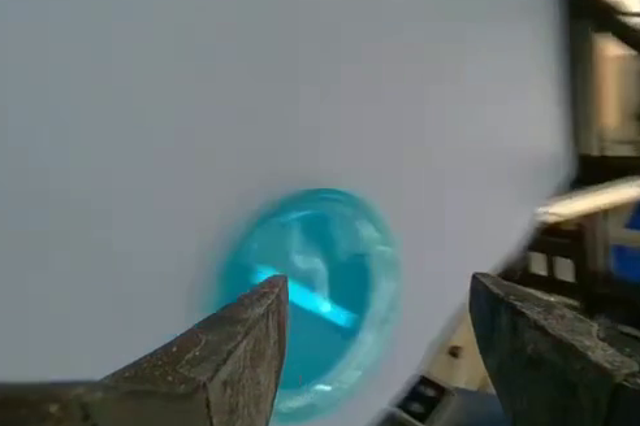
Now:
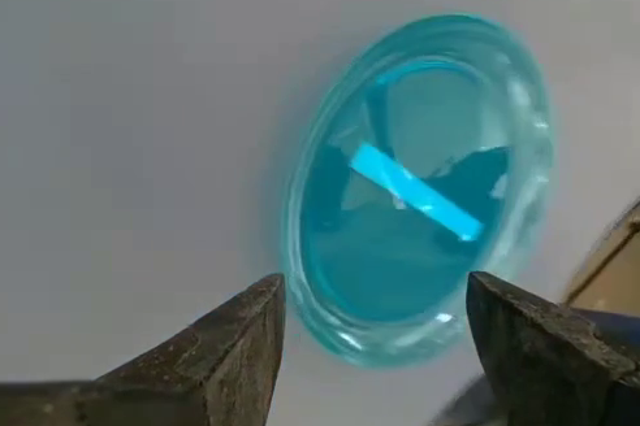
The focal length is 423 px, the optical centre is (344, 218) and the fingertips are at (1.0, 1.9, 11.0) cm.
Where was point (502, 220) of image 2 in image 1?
[369, 313]
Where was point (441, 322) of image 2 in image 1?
[323, 391]
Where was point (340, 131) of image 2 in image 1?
[245, 254]
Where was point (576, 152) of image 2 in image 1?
[419, 263]
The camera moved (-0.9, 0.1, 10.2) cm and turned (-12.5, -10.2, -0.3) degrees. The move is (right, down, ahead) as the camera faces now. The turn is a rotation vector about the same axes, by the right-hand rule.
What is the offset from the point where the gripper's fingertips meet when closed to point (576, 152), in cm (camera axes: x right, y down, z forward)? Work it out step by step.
Match in image 1: (419, 263)
Lens distortion: small
With the camera's turn undone = (419, 263) rotated by (12.5, 10.2, 0.3) degrees = (500, 171)
Parallax in x = 500 - 576 = -76 px
Pixels from centre = 500 - 344 = 156 px
Depth = (focal length * move right - pixels from centre * move ahead) / parallax = (423 * (-0.9) - 156 * 10.2) / (-76) = (-380.7 - 1591.2) / (-76) = -1971.9 / (-76) = 25.9 cm
Right of the camera: about 14.4 cm
Down from the camera: about -4.1 cm
Offset = (right, down, depth) - fingertips = (14.4, -4.1, 25.9) - (1.0, 1.9, 11.0) = (13.4, -6.0, 14.9) cm
Would the fingertips close on that exact spot? no
